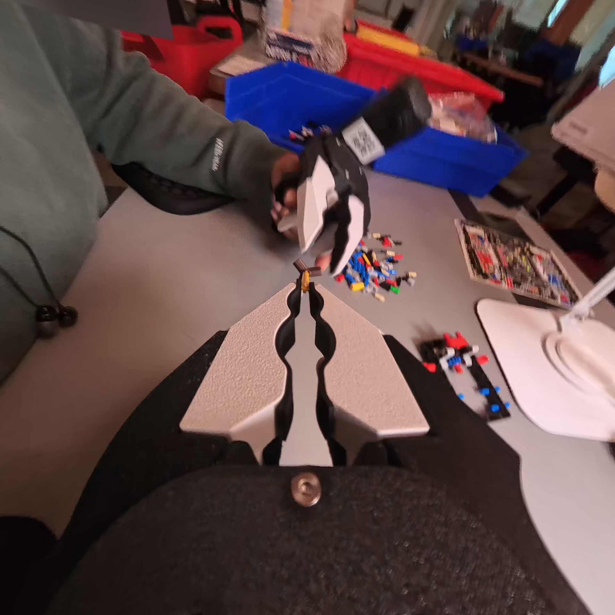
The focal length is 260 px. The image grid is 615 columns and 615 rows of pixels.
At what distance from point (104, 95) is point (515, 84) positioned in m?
3.813

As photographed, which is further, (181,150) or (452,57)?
(452,57)

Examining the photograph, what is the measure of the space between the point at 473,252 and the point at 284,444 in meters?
0.422

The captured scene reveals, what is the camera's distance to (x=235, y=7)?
299.8 centimetres

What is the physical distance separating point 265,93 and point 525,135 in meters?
5.208

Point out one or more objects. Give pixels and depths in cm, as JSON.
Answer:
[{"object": "grey table", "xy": [186, 266], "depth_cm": 28.5}]

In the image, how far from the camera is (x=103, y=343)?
0.710 ft

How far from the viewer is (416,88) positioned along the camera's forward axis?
22.0cm

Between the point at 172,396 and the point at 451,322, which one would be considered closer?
the point at 172,396

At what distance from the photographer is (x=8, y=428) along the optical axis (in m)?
0.171

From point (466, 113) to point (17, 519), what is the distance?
86.6cm

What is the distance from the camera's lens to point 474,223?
1.620 ft

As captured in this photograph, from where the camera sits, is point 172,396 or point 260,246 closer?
point 172,396

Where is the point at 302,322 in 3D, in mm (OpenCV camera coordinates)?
(-5, 16, 272)

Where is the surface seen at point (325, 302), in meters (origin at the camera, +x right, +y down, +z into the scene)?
(0.008, -0.002, 0.114)

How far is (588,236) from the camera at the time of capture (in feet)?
5.048

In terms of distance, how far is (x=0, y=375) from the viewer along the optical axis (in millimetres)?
183

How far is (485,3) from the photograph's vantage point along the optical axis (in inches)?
136.83
